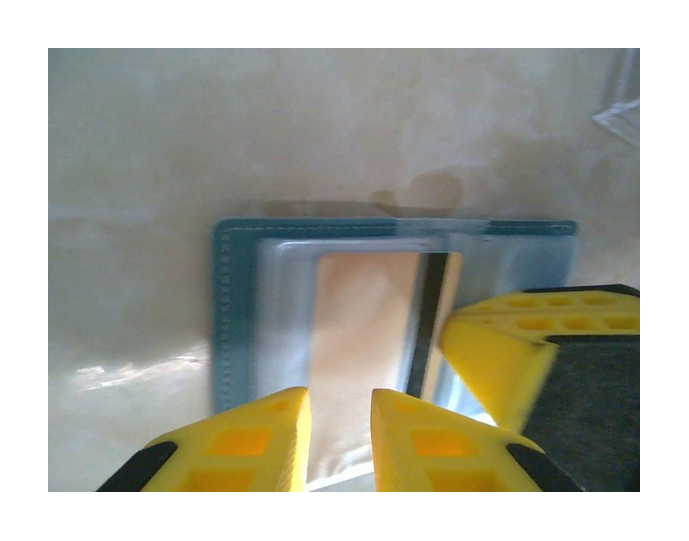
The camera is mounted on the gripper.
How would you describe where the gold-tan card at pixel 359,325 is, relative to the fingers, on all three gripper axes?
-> 6 mm to the right, 3 mm up, 32 mm forward
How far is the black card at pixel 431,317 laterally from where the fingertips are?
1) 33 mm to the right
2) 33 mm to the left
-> 1
